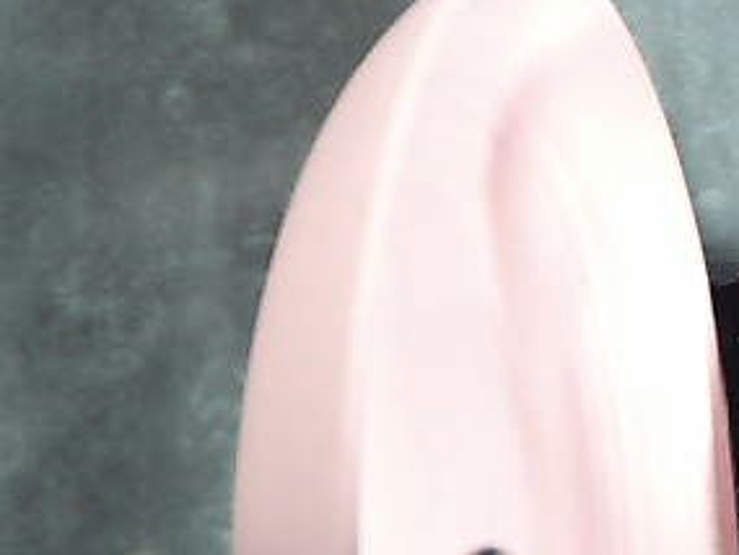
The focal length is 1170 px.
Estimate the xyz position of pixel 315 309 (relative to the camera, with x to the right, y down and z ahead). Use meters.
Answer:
(-0.006, 0.003, 0.121)

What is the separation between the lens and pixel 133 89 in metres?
0.28

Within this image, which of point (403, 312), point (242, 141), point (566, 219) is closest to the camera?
point (403, 312)

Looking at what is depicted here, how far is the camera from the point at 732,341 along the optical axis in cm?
28.2

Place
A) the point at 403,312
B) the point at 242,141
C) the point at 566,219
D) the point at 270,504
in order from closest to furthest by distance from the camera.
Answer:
the point at 270,504 < the point at 403,312 < the point at 566,219 < the point at 242,141

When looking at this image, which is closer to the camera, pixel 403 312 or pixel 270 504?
pixel 270 504

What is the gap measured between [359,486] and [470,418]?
0.306 ft

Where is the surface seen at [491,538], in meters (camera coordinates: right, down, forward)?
(0.020, 0.044, 0.197)

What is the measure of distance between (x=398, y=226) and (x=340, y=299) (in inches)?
2.82

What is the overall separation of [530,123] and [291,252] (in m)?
0.11

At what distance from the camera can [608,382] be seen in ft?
0.82

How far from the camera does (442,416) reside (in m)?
0.19

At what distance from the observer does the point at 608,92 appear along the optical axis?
24.6cm

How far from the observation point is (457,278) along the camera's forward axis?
0.663 feet

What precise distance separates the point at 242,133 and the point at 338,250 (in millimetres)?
167

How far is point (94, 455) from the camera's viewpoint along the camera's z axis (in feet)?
0.87

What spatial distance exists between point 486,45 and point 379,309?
0.331 ft

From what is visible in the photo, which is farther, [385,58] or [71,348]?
[71,348]

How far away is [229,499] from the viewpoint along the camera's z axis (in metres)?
0.27

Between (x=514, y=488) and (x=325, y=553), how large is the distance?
10.1 cm

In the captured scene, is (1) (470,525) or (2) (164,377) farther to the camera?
(2) (164,377)

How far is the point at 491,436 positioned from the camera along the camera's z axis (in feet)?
0.67

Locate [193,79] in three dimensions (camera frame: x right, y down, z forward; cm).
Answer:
(-4.3, -4.8, 28.4)
